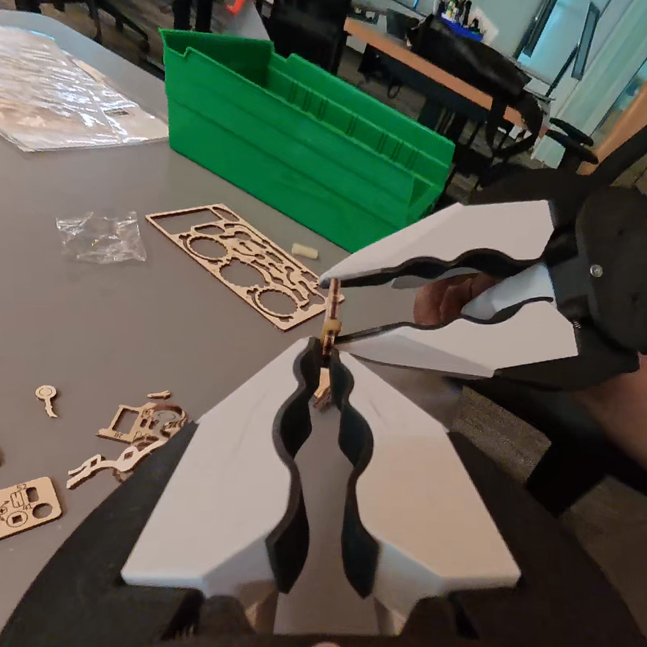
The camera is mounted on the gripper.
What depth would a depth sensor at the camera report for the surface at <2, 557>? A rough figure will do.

16 centimetres

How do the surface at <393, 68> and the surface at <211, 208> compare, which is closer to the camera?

The surface at <211, 208>

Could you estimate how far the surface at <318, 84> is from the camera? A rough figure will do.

60 centimetres

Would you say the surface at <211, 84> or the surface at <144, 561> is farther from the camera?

The surface at <211, 84>

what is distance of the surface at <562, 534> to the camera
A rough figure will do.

7 centimetres

